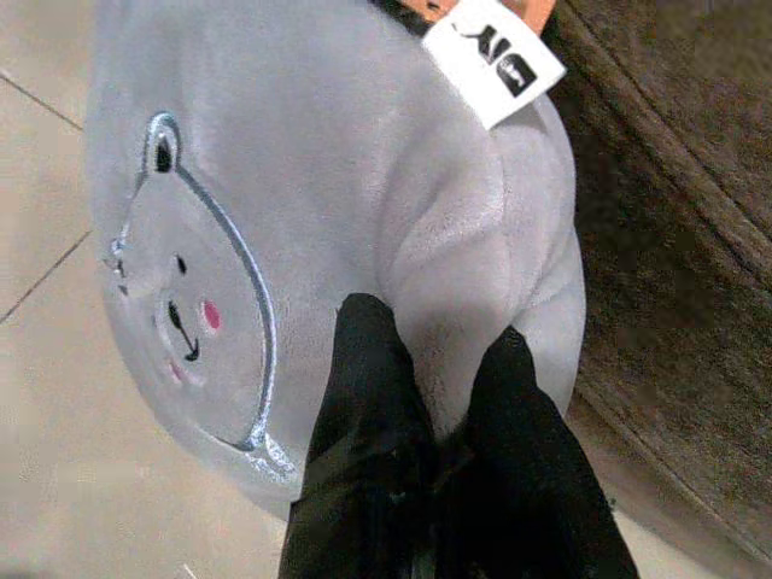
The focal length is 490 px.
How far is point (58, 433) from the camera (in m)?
0.44
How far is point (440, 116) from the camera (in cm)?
8.0
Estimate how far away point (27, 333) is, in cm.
47.3
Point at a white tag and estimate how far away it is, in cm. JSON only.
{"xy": [499, 65], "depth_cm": 7.8}
